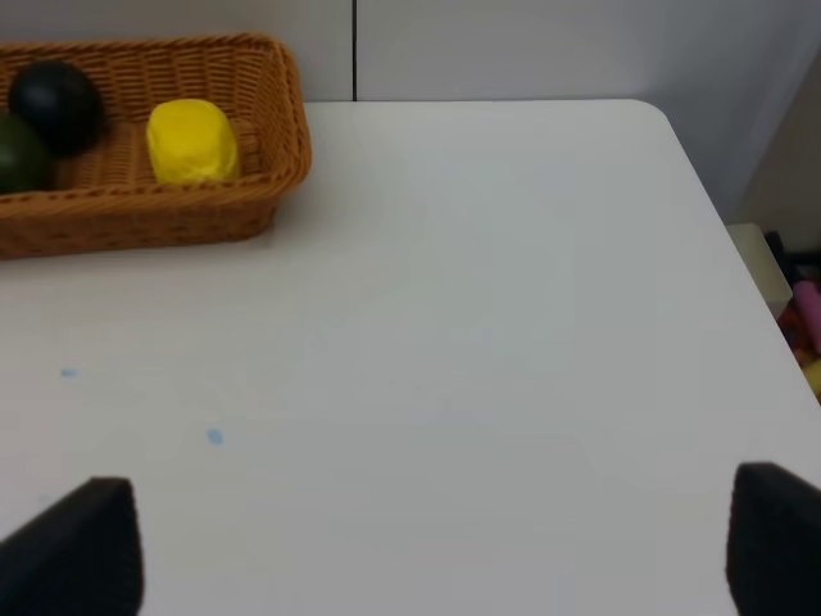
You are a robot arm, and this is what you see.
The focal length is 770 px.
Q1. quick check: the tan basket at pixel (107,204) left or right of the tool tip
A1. left

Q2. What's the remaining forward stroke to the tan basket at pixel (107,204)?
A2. 36cm

